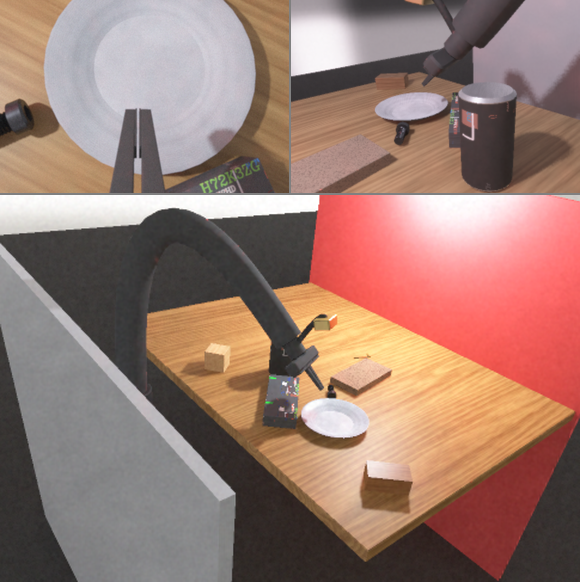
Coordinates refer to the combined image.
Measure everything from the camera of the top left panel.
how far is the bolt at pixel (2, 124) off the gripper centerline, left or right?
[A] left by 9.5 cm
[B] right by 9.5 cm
A
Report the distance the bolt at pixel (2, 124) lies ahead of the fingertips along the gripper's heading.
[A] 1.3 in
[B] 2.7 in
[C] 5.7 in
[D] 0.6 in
A
